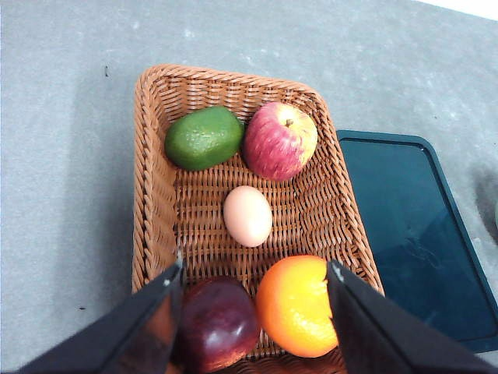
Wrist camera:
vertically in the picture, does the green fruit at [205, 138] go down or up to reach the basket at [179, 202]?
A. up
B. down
B. down
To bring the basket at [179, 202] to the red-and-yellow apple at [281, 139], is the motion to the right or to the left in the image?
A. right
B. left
A. right
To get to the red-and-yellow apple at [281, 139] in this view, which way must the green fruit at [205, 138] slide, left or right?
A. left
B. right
B. right
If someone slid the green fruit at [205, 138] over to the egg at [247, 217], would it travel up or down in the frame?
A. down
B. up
A. down
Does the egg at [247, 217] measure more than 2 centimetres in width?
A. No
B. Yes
B. Yes
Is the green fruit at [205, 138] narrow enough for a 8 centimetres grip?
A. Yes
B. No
A. Yes
